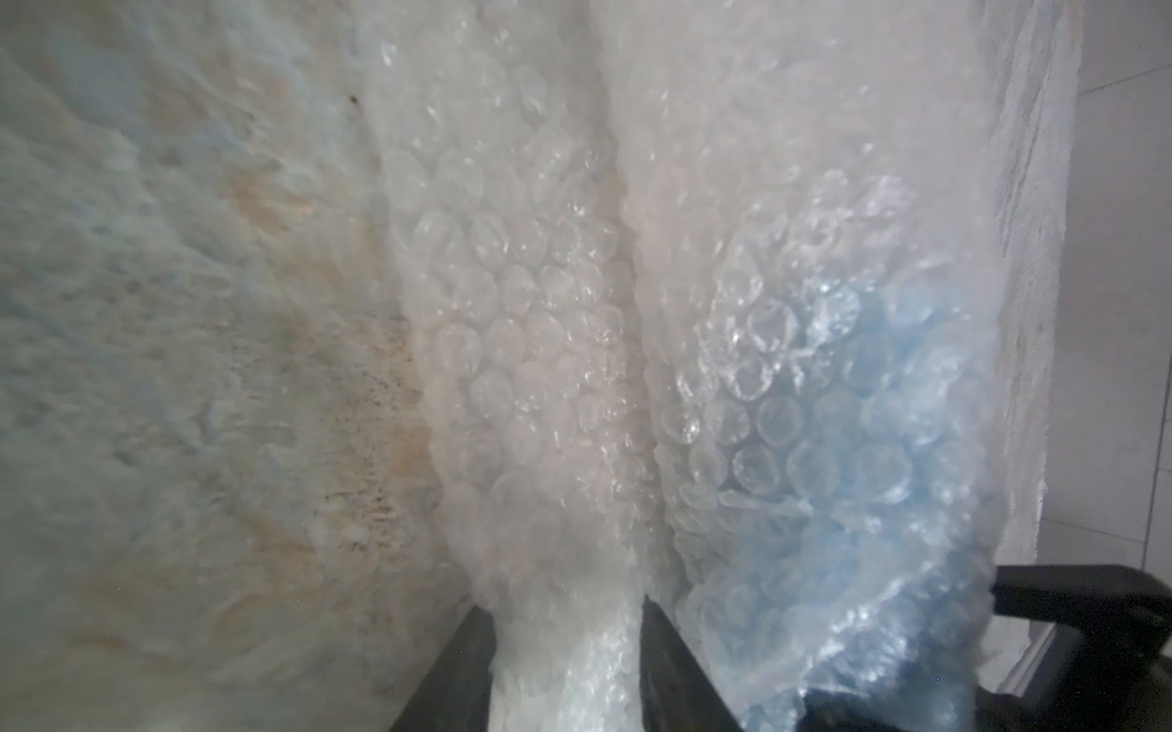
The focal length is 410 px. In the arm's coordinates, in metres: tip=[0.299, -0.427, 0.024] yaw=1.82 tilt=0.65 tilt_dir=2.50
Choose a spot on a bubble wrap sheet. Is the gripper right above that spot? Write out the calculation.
Bubble wrap sheet: at (783, 215)
Spot straight below the gripper: (566, 597)
Gap right in the image ≈ 0.023 m
Gap up in the image ≈ 0.079 m
Image right, in the arm's axes = (cos(yaw), sin(yaw)) = (cos(1.82), sin(1.82)) = (-0.247, 0.969)
Image up, in the arm's axes = (-sin(yaw), cos(yaw)) = (-0.969, -0.247)
Move = gap right × image right + gap up × image up = 0.023 × (-0.247, 0.969) + 0.079 × (-0.969, -0.247) = (-0.082, 0.003) m
Target = tip + move = (0.299, -0.427) + (-0.082, 0.003) = (0.217, -0.424) m
Distance to move = √((-0.082)² + 0.003²) = 0.082 m
Lined up (within 0.02 m)? 0.082 ≥ 0.02, so no
